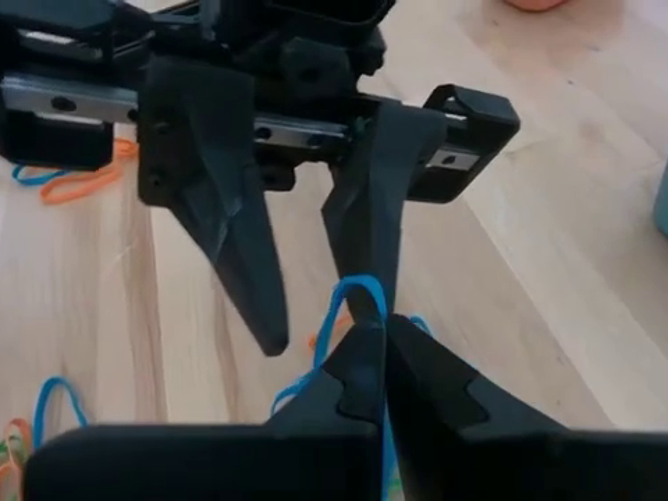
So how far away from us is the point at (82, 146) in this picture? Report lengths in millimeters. Somewhere near 157 mm.
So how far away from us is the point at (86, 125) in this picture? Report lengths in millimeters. Somewhere near 158 mm.
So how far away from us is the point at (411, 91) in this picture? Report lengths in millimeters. Somewhere near 401 mm.
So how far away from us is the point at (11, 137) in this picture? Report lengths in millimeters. Somewhere near 144 mm.
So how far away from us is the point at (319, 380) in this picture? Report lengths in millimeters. Somewhere near 70 mm.
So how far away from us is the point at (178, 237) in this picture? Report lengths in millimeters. Somewhere near 358 mm.
